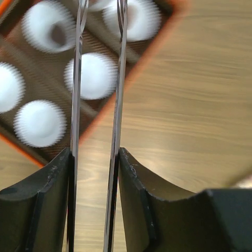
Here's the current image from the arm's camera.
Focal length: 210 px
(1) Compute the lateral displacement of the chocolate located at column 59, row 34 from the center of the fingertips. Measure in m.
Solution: Laterally, the chocolate located at column 59, row 34 lies away from the gripper tips by 0.056 m to the left.
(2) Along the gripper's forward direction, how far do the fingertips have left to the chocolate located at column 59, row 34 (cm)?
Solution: The along-axis distance from the fingertips to the chocolate located at column 59, row 34 works out to 23.1 cm.
